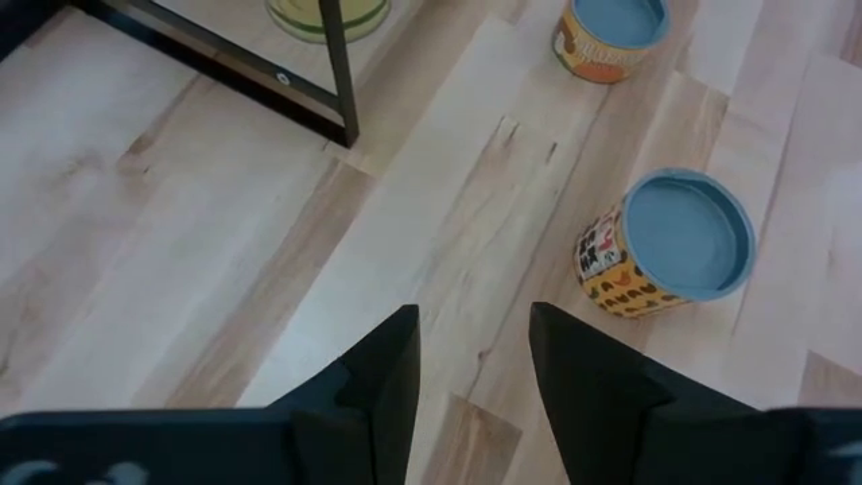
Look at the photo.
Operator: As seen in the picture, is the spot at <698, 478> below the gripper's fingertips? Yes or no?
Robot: yes
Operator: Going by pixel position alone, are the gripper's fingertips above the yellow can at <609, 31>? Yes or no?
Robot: no
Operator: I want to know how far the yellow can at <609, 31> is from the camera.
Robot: 0.27 m
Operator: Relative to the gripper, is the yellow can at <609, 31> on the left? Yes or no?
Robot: no
